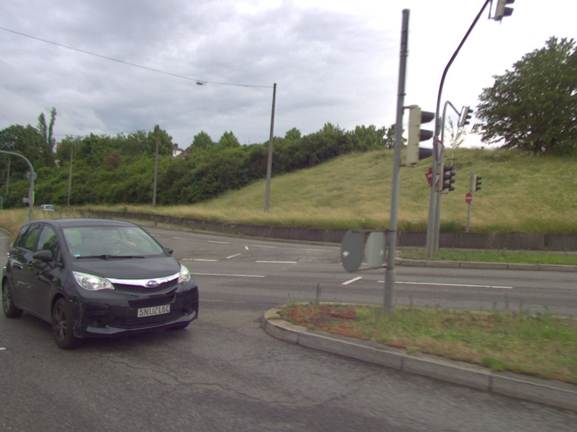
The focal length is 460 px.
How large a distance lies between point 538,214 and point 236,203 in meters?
28.6

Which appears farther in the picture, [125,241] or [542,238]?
[542,238]

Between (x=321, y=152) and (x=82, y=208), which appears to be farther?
(x=82, y=208)

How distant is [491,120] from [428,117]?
39.3 meters

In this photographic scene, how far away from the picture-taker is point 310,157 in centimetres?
5220

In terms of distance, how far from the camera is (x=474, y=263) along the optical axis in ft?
46.3

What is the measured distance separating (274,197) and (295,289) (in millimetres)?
33838

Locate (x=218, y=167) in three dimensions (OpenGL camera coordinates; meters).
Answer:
(-8.33, 5.61, -55.21)

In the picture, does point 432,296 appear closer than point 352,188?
Yes

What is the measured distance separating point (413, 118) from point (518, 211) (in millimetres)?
22811

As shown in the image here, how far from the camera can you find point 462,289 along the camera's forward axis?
33.9ft

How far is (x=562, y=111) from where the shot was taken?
34798mm

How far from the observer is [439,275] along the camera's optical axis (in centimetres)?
1253

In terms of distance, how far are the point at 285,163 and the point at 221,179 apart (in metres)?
7.71

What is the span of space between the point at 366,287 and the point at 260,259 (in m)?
7.08

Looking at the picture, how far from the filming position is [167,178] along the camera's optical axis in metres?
59.2

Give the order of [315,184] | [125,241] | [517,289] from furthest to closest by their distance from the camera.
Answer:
[315,184] → [517,289] → [125,241]

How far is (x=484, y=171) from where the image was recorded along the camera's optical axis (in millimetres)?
33901

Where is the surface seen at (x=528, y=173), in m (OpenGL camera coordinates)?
(16.92, 2.88, -32.26)

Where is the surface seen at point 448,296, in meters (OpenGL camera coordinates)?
(3.30, -1.63, -9.48)

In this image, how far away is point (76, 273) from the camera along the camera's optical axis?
6.01 m

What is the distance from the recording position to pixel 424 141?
268 inches

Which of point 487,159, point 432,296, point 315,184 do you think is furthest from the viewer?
point 315,184
